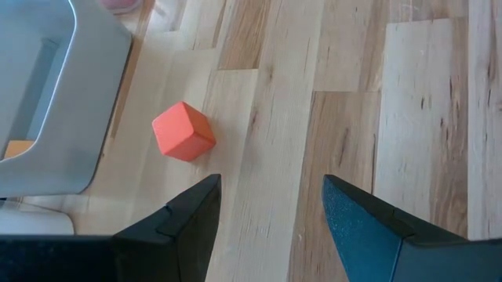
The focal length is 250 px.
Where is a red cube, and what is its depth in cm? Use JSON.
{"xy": [183, 131], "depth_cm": 17.4}
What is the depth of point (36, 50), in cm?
29.3
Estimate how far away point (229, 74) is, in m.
0.21
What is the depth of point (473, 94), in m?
0.14
